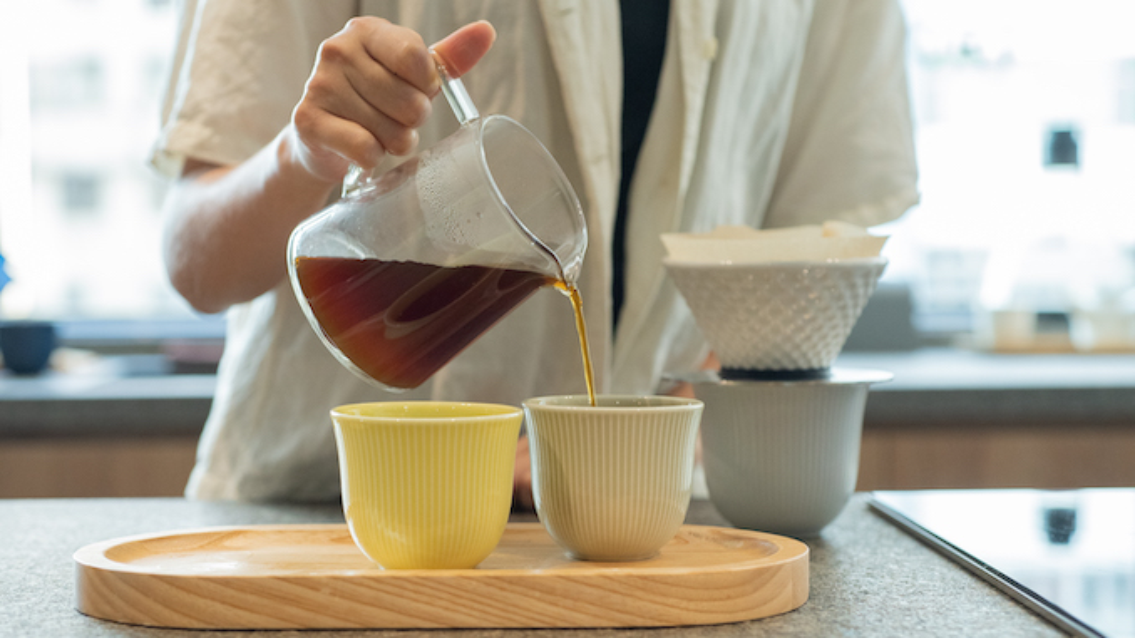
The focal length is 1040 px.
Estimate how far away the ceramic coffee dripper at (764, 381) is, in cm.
85.5
